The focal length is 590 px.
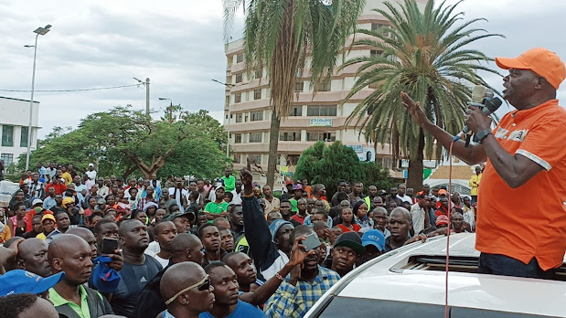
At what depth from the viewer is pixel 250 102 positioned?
62930mm

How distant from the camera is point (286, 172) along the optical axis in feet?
150

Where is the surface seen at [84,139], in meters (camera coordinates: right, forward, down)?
(-9.95, 29.55, -0.99)

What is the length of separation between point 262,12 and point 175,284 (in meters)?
14.8

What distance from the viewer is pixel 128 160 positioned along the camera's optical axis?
3004 centimetres

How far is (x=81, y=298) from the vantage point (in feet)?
12.7

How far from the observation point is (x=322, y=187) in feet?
46.4

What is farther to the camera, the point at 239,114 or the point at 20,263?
the point at 239,114

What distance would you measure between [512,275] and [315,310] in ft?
3.67

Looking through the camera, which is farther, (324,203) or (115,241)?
(324,203)

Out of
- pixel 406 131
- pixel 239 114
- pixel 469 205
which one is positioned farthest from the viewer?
pixel 239 114

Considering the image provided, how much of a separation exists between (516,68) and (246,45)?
1507cm

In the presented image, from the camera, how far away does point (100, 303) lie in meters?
3.98

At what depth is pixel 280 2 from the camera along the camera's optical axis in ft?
55.8

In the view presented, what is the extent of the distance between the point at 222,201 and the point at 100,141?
62.9 ft

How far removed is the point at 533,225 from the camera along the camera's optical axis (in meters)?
3.06

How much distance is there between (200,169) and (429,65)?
46.0ft

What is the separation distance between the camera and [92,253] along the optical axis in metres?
4.71

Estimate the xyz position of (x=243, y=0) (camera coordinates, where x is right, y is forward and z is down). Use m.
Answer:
(-1.16, 17.37, -4.67)

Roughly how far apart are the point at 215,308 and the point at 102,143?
27.7 m

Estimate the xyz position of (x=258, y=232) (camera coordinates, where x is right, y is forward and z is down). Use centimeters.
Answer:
(-22, 534, 66)

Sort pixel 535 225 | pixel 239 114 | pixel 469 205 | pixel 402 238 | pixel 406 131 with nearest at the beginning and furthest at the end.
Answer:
pixel 535 225
pixel 402 238
pixel 469 205
pixel 406 131
pixel 239 114

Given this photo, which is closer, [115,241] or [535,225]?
[535,225]
